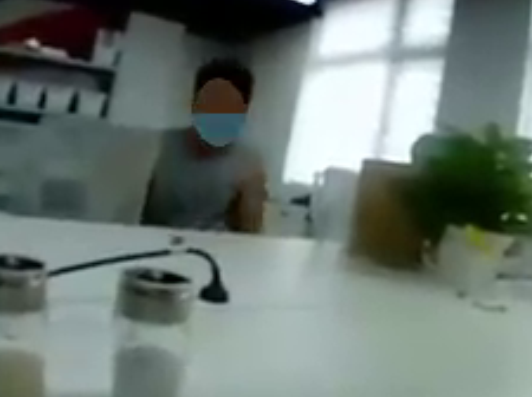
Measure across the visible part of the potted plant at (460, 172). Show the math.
Physical span ≈ 32.0 cm
Endpoints: (429, 135), (517, 240)
Span in pixels = sqrt((517 - 429)^2 + (240 - 135)^2) = 137 px
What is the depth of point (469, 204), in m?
1.069
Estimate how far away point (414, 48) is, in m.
3.479
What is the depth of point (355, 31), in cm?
398.0
